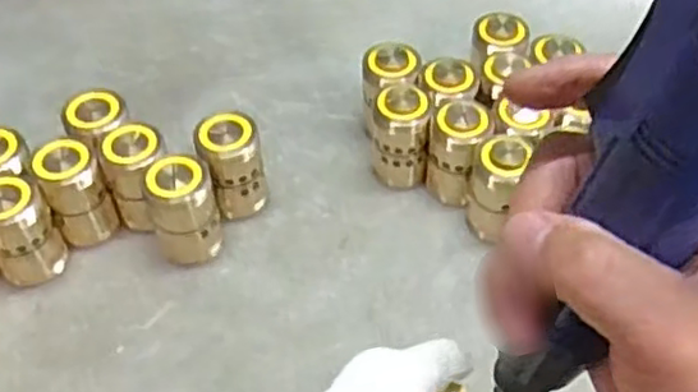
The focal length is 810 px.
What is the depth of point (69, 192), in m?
0.48
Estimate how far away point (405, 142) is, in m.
0.51
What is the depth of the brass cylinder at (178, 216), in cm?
48.5
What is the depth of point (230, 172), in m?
0.49
